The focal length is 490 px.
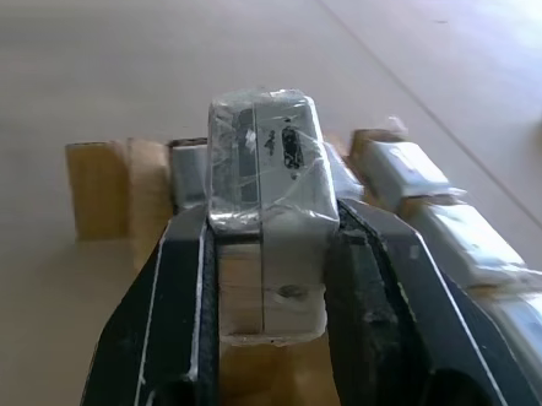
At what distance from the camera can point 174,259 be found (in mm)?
75

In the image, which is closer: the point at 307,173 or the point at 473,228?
the point at 307,173

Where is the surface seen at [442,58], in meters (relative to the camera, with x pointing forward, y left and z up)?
(0.427, -0.147, 0.125)

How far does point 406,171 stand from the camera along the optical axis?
0.21 m

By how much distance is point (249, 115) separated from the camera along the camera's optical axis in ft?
0.34

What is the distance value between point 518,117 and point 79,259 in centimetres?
31.2

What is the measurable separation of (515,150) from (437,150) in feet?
0.18

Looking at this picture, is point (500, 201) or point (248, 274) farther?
point (500, 201)

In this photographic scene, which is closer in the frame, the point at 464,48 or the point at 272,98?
the point at 272,98

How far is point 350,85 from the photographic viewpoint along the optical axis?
0.37 meters

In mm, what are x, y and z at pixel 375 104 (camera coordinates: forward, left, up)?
(349, -74, 70)

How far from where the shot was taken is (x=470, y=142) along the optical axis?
0.32 m

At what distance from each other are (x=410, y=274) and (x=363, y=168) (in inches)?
6.32

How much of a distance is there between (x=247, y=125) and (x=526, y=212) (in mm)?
225

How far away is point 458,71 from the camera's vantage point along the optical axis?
0.41 metres

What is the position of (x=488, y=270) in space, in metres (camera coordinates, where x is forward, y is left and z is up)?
(0.173, -0.074, -0.023)

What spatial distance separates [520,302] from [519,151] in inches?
7.41

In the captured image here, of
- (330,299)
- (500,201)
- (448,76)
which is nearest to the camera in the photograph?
(330,299)

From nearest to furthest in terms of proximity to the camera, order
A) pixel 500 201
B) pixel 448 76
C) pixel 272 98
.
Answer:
pixel 272 98
pixel 500 201
pixel 448 76

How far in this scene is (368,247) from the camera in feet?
0.26

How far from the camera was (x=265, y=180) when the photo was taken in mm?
91

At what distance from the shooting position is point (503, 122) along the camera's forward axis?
0.35 metres
